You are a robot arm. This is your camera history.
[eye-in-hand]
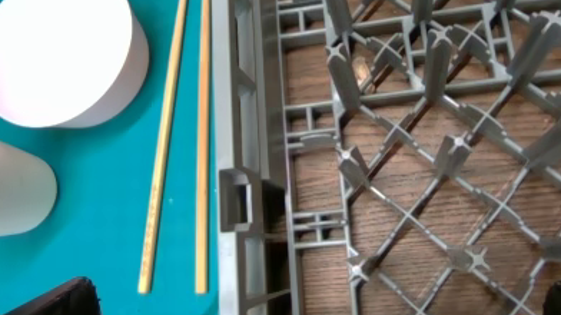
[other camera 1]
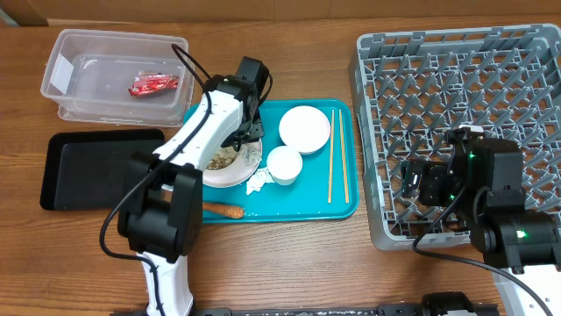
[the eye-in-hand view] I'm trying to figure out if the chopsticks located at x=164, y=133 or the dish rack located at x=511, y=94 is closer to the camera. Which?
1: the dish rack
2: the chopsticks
1
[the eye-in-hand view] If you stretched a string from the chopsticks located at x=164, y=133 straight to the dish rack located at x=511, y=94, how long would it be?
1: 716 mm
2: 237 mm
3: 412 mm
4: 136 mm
2
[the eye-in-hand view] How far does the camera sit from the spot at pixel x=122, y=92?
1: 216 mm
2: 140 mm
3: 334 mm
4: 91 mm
3
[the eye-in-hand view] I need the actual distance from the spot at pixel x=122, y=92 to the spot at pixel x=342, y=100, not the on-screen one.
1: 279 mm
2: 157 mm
2
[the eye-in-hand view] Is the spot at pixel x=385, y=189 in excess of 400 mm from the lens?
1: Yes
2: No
2
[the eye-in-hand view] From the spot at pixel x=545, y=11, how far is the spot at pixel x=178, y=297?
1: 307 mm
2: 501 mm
1
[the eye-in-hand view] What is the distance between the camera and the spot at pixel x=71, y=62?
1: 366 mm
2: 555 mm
1
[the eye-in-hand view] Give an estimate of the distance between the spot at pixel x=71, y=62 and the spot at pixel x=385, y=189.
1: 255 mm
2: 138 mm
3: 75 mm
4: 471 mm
1
